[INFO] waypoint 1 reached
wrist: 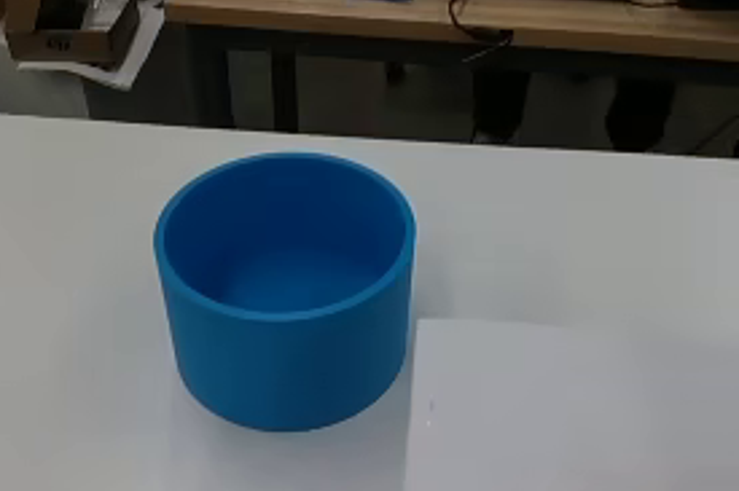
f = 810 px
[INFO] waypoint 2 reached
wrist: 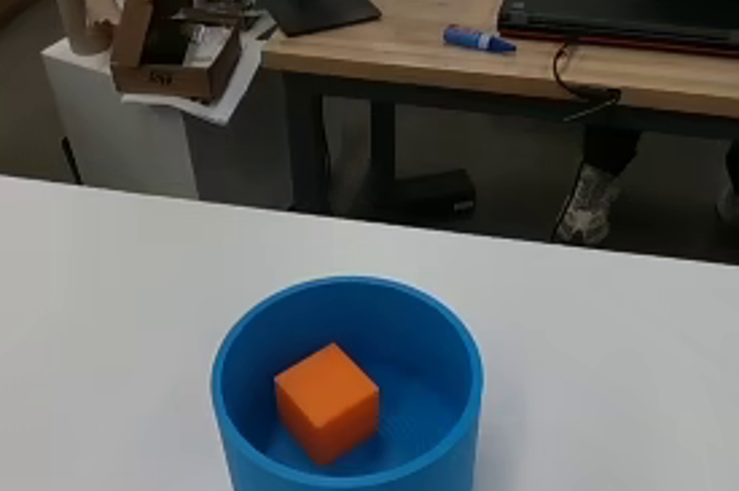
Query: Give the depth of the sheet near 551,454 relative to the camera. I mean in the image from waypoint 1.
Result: 11.9 inches
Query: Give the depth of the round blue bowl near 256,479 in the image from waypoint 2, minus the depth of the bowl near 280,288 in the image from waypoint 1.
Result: -5.6 inches
